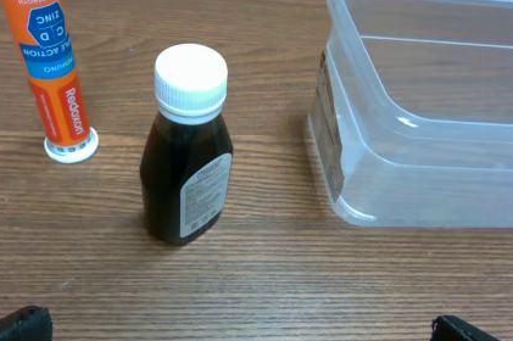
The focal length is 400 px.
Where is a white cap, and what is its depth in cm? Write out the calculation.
Location: (190, 68)
Endpoints: (191, 44), (191, 123)
Size in the image = 123 - 44 = 79 px
Real size ~ 3.3 cm
Depth = focal length * real size / size in the image = 400 * 3.3 / 79 = 16.7 cm
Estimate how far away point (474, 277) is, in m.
0.245
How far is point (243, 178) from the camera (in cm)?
27.0
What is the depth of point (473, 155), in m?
0.200
